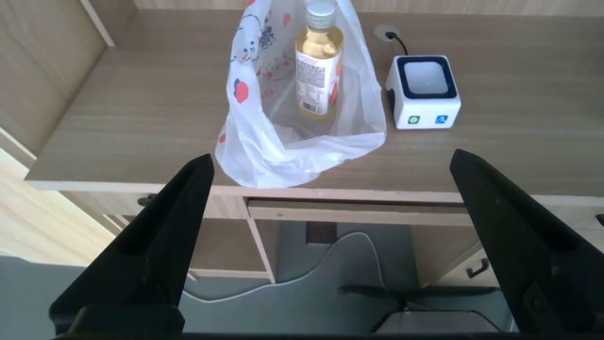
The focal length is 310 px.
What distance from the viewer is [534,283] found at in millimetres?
83

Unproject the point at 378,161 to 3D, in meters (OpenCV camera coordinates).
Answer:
(0.122, -0.027, 0.489)

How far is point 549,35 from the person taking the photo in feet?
2.207

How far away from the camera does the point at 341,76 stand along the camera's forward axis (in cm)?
53.0

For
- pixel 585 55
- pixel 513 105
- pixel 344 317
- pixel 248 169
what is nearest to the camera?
pixel 248 169

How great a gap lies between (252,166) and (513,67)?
0.563m

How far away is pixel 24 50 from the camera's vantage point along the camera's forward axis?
1.608ft

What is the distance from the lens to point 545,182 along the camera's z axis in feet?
1.543

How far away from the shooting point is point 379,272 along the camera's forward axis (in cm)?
109.5

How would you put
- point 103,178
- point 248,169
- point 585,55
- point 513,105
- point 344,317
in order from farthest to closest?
point 344,317 > point 585,55 > point 513,105 > point 103,178 > point 248,169

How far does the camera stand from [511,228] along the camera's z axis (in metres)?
0.092

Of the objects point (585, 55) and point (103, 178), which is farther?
point (585, 55)

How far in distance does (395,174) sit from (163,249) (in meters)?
0.429

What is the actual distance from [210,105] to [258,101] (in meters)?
0.222

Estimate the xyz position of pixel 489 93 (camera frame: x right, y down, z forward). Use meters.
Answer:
(0.346, -0.158, 0.573)

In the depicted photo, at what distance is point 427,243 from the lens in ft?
3.312

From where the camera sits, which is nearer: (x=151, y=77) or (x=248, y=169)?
(x=248, y=169)

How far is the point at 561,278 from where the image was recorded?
74 millimetres

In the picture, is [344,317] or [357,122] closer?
[357,122]

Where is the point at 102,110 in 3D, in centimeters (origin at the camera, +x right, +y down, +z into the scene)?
(-34.6, -12.3, 55.2)

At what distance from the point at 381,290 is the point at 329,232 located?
264 millimetres

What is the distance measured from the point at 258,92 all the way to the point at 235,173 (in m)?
0.118

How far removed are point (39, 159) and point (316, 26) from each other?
18.60 inches
